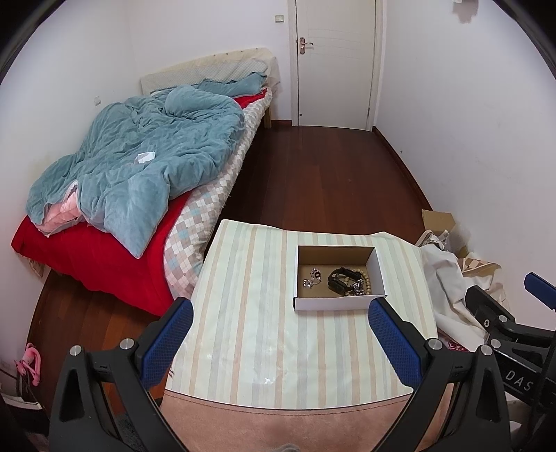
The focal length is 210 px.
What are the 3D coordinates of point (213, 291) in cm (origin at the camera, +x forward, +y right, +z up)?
(46.2, -15.3, -12.8)

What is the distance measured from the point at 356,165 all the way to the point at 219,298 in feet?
5.192

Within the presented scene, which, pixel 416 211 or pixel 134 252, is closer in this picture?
pixel 134 252

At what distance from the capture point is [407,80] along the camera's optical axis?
115.8 centimetres

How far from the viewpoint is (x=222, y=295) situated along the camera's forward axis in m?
0.456

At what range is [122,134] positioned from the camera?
1.045m

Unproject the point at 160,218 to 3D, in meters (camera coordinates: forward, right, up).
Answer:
(0.508, -0.320, 0.047)

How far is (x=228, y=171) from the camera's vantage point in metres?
0.811

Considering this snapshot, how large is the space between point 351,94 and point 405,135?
85.5cm

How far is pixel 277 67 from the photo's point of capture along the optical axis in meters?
1.683

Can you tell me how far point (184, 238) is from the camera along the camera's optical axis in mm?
543

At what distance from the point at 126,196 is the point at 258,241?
0.411 m

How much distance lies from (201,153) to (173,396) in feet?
2.364

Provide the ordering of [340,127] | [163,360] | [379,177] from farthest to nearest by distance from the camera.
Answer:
[340,127]
[379,177]
[163,360]

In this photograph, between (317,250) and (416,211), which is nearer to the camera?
(317,250)

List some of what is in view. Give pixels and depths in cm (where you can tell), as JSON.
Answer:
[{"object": "striped cloth-covered table", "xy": [278, 347], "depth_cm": 37.8}, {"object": "bed", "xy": [115, 208], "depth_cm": 46.8}, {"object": "black watch band", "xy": [342, 277]}, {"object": "wooden bead bracelet", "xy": [365, 278]}, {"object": "small open cardboard box", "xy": [335, 303], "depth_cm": 38.8}]

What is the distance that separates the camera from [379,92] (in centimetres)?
175.3

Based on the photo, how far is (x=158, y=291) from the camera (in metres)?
0.527
